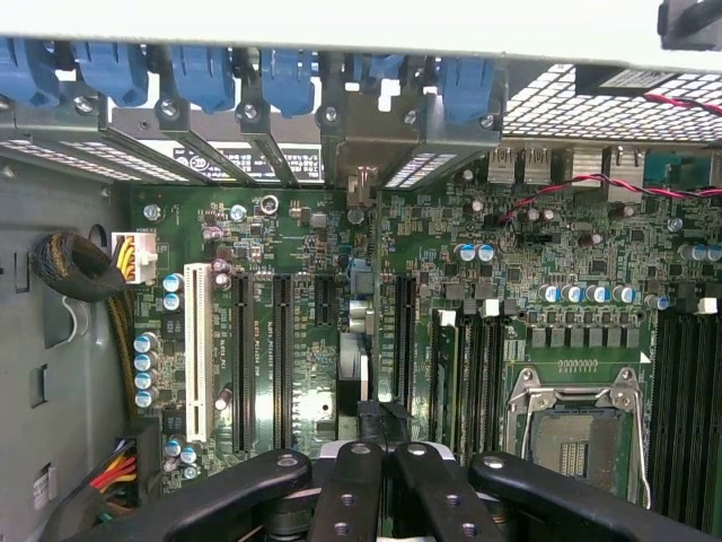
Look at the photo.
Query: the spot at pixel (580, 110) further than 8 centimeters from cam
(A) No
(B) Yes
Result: (B) Yes
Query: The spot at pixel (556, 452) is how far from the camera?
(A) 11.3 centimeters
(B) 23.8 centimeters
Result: (B) 23.8 centimeters
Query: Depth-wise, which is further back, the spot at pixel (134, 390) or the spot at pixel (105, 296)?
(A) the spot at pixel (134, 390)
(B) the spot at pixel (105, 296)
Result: (A) the spot at pixel (134, 390)
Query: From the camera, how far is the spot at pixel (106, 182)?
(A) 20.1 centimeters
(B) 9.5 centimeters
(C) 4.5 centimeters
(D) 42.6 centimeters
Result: (A) 20.1 centimeters
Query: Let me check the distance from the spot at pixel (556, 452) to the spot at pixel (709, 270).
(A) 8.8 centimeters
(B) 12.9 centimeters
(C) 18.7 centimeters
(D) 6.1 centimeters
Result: (B) 12.9 centimeters
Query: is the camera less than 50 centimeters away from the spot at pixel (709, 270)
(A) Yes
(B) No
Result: (A) Yes
